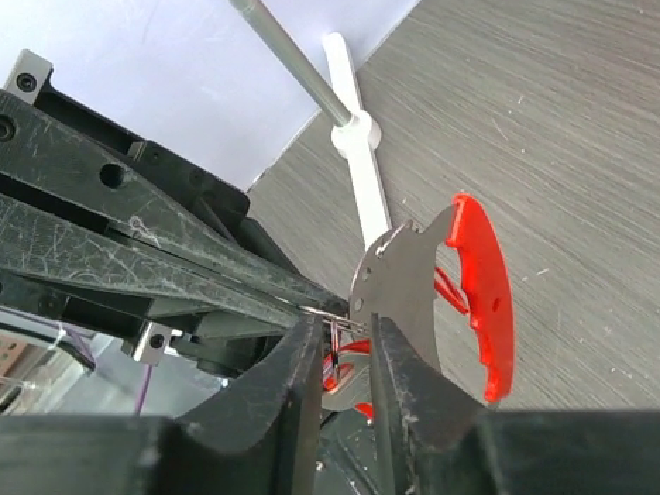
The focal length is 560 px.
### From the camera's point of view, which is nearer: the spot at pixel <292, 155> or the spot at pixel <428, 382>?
I'd say the spot at pixel <428, 382>.

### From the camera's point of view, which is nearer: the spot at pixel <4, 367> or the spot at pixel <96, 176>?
I'd say the spot at pixel <96, 176>.

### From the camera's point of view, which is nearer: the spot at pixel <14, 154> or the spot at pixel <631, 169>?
I'd say the spot at pixel <14, 154>.

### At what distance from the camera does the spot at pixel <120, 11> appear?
It's roughly 64.1 cm from the lens.

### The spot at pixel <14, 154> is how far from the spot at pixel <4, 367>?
I'd say 86.8 cm.

